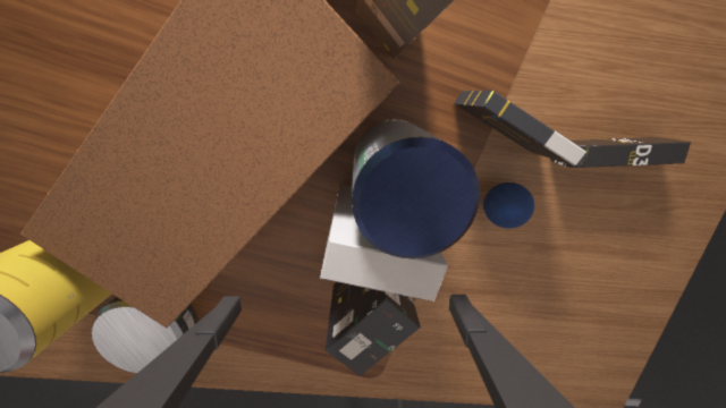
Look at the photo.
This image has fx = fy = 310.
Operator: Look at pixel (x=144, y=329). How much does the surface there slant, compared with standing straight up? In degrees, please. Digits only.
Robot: 90
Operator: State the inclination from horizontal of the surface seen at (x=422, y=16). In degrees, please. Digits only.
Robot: 90
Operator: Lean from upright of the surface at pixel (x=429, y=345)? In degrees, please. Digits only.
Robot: 90
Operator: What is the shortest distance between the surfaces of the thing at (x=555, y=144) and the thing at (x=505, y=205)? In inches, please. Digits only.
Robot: 1.1
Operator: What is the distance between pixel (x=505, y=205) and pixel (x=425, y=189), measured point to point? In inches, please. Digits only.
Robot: 5.0
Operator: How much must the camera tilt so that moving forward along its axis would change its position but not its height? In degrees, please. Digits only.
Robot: 71
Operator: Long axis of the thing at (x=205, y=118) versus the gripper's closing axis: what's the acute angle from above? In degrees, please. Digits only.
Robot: 45
